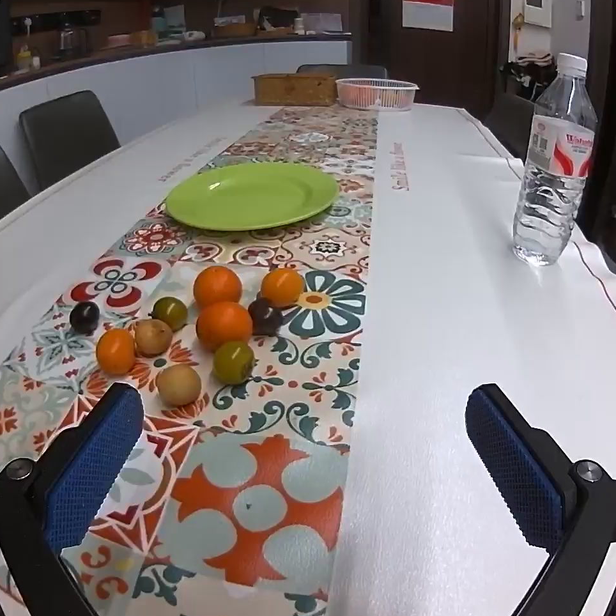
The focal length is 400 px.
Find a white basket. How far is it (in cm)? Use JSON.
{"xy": [364, 94], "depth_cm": 105.4}
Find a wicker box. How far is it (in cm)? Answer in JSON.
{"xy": [272, 89], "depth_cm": 114.0}
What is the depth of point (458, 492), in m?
0.178
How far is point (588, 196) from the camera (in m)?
1.686
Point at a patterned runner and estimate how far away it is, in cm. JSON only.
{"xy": [208, 547], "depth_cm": 15.5}
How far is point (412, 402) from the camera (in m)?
0.235
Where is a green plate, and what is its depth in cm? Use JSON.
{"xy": [251, 195], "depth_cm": 50.8}
